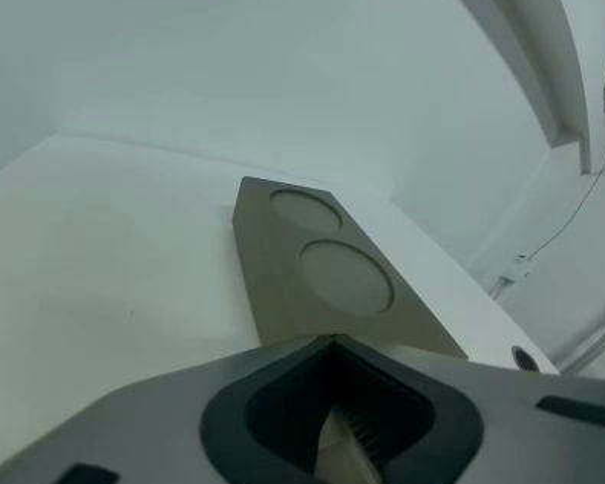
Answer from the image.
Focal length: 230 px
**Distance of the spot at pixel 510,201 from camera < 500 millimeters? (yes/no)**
no

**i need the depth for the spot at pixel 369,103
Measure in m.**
Roughly 0.436 meters from the viewpoint.

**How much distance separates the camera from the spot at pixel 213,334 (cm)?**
Around 17.2 centimeters.

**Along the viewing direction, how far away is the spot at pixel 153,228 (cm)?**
Looks like 23.3 centimeters.

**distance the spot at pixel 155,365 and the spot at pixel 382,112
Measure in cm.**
Estimated: 56.8 centimeters.

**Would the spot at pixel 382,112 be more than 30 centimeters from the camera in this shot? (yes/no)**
yes

